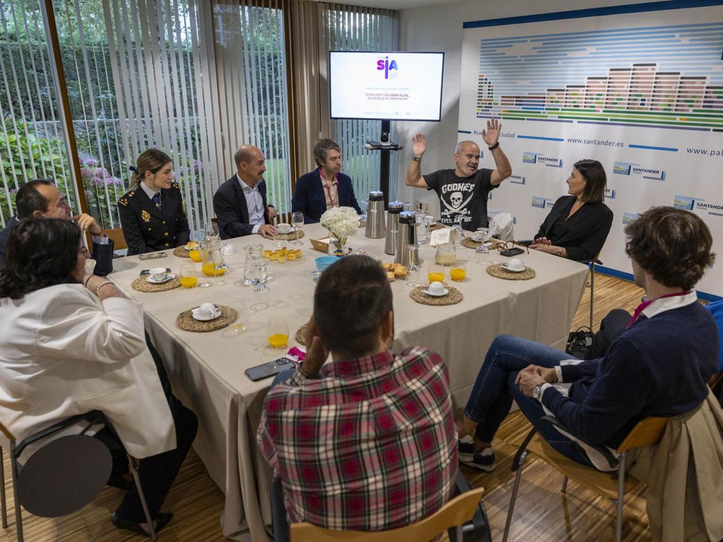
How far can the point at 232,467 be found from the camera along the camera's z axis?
68.2 inches

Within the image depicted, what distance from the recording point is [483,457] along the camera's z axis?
233 cm

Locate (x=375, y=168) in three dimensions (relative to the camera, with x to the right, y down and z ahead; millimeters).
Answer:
(191, -1424, 6972)

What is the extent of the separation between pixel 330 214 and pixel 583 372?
146 cm

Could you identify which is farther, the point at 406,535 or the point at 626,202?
the point at 626,202

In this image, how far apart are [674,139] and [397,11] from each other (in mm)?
3860

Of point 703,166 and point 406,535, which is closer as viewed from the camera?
point 406,535

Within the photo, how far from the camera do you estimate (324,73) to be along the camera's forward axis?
599cm

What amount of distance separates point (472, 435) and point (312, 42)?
16.3 feet

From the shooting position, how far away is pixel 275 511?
1322 mm

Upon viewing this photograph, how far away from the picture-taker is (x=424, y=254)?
3.01 meters

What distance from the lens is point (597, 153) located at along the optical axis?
4827mm

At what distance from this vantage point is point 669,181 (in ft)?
14.5

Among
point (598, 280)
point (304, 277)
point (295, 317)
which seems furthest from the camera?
point (598, 280)

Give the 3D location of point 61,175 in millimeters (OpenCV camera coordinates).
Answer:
(-2795, -887, 4628)

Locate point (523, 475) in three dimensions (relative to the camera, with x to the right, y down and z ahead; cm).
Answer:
(75, 95, 234)

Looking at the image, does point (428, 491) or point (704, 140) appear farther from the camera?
point (704, 140)

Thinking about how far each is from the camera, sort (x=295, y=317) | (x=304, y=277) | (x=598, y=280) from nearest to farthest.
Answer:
(x=295, y=317) < (x=304, y=277) < (x=598, y=280)

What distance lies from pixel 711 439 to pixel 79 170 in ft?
16.6

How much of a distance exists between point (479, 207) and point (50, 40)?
12.8 feet

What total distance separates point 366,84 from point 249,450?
4.97 metres

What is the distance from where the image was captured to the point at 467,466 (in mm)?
2362

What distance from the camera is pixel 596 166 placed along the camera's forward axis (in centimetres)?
328
